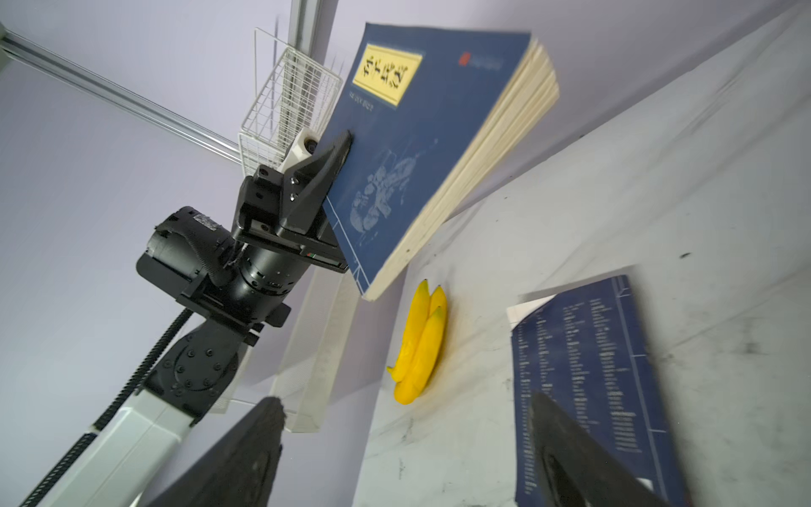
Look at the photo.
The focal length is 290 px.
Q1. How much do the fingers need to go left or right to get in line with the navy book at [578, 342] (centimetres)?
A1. The lateral offset of the navy book at [578, 342] from the gripper fingertips is 17 centimetres to the right.

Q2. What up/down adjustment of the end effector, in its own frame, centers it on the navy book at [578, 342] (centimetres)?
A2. The TCP, moving up or down in gripper coordinates to center on the navy book at [578, 342], needs to go 11 centimetres down.

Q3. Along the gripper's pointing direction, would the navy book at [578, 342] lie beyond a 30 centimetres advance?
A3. No.

